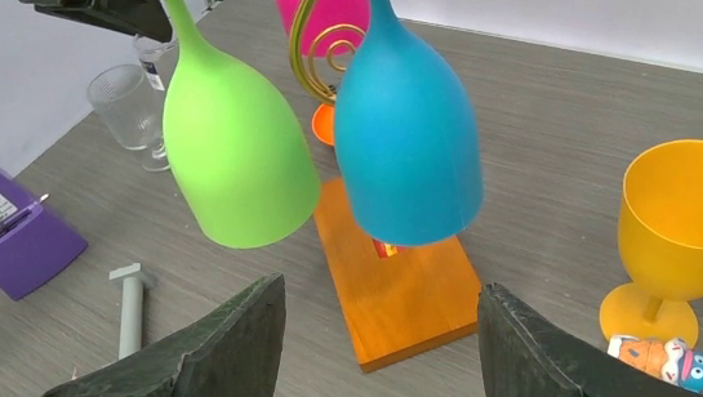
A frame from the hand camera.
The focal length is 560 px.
Q: Could you estimate how far the goblet located at x=695, y=228 is from the camera (millimeters)? Just the number.
A: 366
Q: Using depth, how far is point x=538, y=321 from the goblet located at x=695, y=228 (millimeters)? Just the number.
A: 327
Q: Distance to point x=128, y=116 exceeds distance to point x=240, y=312 by how much (millimeters)? Just the number.
A: 513
